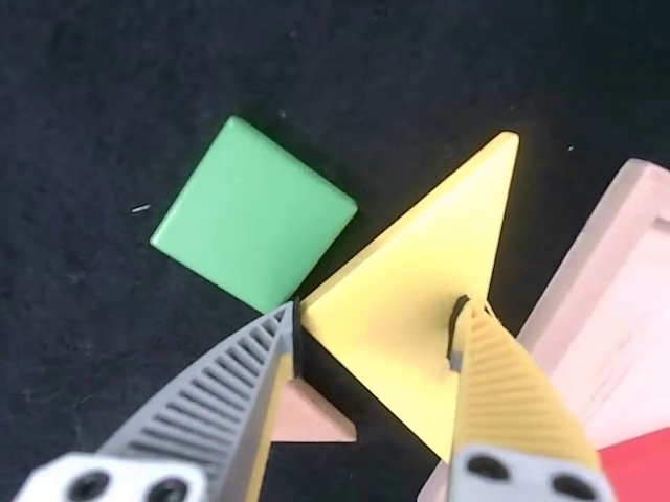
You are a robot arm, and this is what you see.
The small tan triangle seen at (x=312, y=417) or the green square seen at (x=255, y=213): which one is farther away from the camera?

That would be the small tan triangle.

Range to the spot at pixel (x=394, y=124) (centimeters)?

Estimated at 10.5 centimeters.

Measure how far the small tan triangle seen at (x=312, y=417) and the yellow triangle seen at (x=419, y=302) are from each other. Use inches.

Just about 1.8 inches.

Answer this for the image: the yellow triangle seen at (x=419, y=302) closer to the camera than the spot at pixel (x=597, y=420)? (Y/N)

Y.

